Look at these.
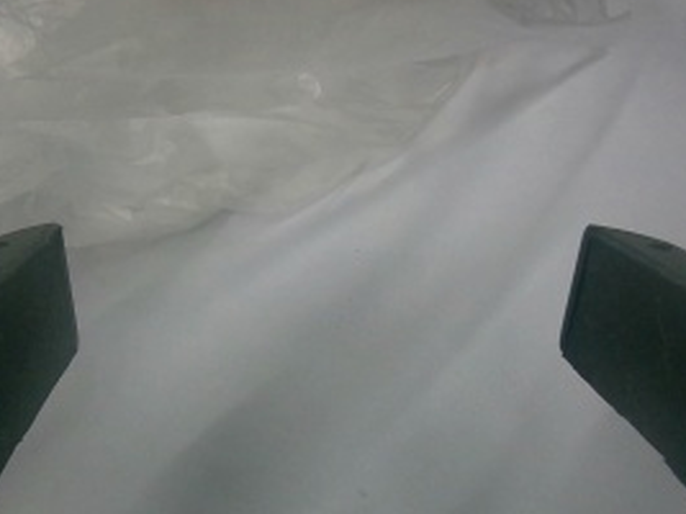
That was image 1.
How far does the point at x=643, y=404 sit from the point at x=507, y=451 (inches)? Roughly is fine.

2

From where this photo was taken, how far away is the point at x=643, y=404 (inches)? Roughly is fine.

3

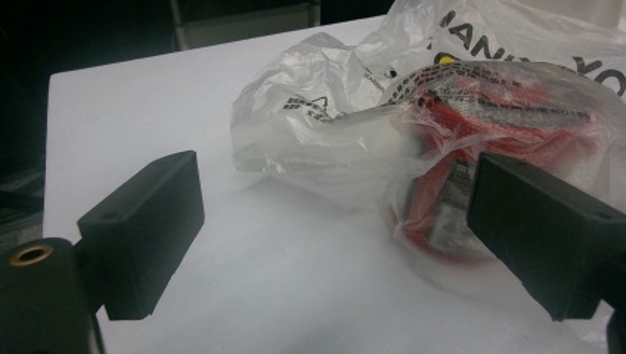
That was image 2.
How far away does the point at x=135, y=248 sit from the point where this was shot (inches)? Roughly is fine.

3

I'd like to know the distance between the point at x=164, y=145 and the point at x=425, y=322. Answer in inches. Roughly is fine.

8

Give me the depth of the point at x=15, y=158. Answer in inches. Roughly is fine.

48

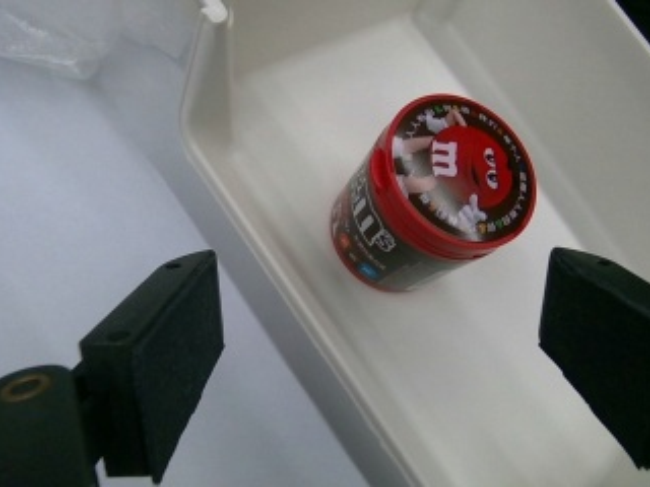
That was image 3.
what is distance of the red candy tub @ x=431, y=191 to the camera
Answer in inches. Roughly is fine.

6

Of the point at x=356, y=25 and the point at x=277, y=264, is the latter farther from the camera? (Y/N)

N

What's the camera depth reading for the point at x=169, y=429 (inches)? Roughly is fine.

3

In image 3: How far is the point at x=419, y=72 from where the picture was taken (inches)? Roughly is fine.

11

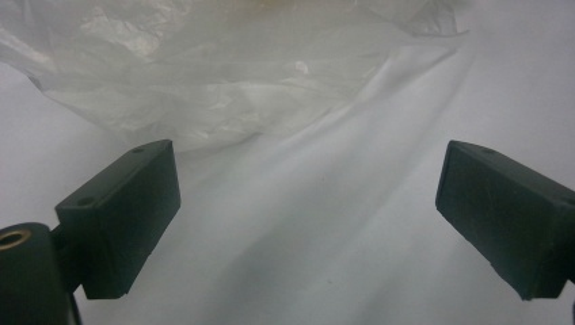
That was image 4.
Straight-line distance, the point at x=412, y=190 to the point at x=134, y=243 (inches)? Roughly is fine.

5

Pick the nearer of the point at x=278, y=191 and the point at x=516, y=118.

point at x=278, y=191

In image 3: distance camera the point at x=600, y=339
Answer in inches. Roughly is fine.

3

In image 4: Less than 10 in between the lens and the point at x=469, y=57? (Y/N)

Y

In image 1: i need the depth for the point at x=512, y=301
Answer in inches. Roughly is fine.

6

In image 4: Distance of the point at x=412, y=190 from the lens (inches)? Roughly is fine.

5

